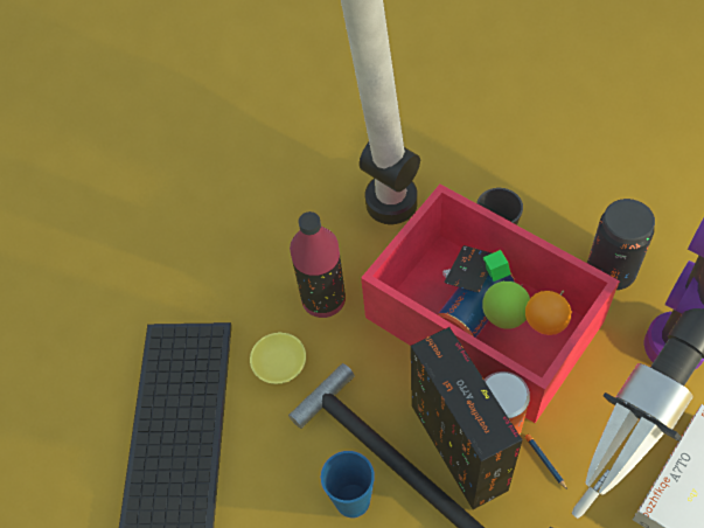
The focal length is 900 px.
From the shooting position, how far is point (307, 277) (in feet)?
4.25

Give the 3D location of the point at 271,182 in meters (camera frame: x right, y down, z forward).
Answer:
(-0.136, -0.137, 1.537)

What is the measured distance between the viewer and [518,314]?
1.26 meters

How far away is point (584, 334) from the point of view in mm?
1233

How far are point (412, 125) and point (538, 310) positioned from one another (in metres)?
0.49

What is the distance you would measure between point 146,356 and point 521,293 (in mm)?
564

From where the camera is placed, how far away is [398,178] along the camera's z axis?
137.2 centimetres

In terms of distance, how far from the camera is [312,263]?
49.78 inches

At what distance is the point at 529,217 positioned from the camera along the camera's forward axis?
1.47m

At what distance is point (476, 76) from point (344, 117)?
0.822ft

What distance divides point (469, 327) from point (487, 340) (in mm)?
64

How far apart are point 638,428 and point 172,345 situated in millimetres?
682

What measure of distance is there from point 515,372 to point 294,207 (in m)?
0.50

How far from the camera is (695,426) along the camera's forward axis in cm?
122.1

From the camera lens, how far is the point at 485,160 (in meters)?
1.53

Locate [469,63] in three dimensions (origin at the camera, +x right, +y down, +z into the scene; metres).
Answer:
(0.213, -0.362, 1.650)

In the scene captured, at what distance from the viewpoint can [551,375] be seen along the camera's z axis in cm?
119.0

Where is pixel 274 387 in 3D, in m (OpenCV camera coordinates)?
(-0.114, 0.183, 1.338)
